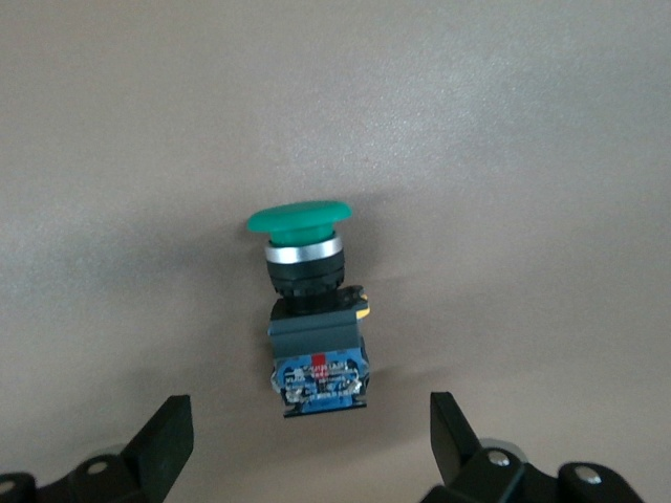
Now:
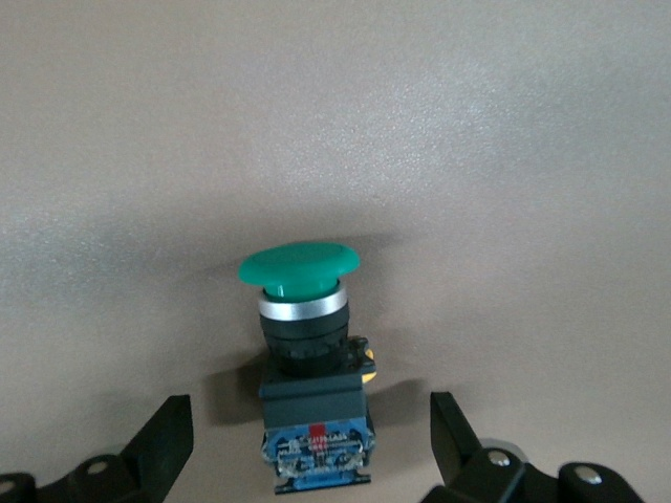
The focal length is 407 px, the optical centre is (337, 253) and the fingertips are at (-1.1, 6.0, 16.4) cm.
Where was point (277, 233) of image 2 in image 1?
[280, 194]
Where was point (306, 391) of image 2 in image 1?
[308, 325]
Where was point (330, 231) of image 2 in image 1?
[327, 191]
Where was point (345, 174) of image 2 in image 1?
[339, 140]
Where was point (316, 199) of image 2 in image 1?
[314, 164]
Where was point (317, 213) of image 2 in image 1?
[315, 176]
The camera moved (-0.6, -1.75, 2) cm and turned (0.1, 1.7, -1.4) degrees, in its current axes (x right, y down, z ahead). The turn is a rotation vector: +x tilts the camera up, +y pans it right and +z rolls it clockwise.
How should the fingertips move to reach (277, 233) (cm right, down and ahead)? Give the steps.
Match in image 1: (280, 194)
Lens distortion: small
Without the rotation = (280, 194) rotated by (-0.1, -1.7, 1.4) degrees = (269, 193)
Disparity in y = 193 − 233 = -40 px
Pixels from centre = 193 − 253 = -60 px
Depth = (focal length × move down − pixels from centre × move ahead) ÷ disparity = (407 × (-1.75) − (-60) × 2) ÷ (-40) = (-712.25 − (-120)) ÷ (-40) = -592.25 ÷ (-40) = 14.8 cm
Right of the camera = (x − centre x) × depth ÷ focal length = (277 − 337) × 14.8 ÷ 407 = -2.2 cm
Down from the camera = (y − centre y) × depth ÷ focal length = (233 − 253) × 14.8 ÷ 407 = -0.7 cm
From the fingertips = (right, down, depth) − fingertips = (-2.2, -0.7, 14.8) − (-1.1, 6.0, 16.4) = (-1.1, -6.7, -1.6) cm
If I closed now, would that point be between the fingertips? no
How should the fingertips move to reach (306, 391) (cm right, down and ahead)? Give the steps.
Match in image 1: (308, 325)
Lens distortion: small
Without the rotation = (308, 325) rotated by (-0.1, -1.7, 1.4) degrees = (294, 325)
Disparity in y = 325 − 391 = -66 px
Pixels from centre = 325 − 253 = 72 px
Depth = (focal length × move down − pixels from centre × move ahead) ÷ disparity = (407 × (-1.75) − 72 × 2) ÷ (-66) = (-712.25 − 144) ÷ (-66) = -856.25 ÷ (-66) = 13.0 cm
Right of the camera = (x − centre x) × depth ÷ focal length = (306 − 337) × 13.0 ÷ 407 = -1.0 cm
Down from the camera = (y − centre y) × depth ÷ focal length = (391 − 253) × 13.0 ÷ 407 = 4.4 cm
From the fingertips = (right, down, depth) − fingertips = (-1.0, 4.4, 13.0) − (-1.1, 6.0, 16.4) = (0.1, -1.6, -3.4) cm
If I closed now, would that point be between the fingertips? no
